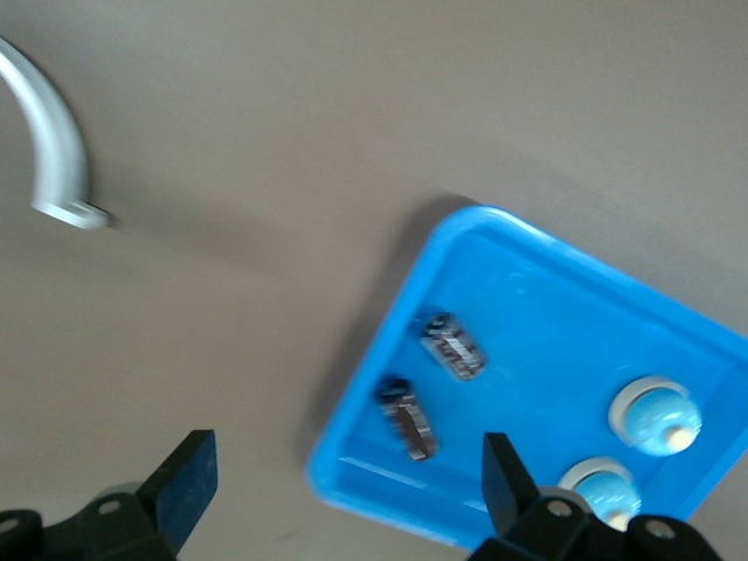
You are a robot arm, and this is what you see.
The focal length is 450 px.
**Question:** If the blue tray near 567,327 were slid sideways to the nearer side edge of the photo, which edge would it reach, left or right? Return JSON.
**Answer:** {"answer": "right"}

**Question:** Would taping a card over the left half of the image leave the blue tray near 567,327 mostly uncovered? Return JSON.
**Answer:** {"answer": "yes"}

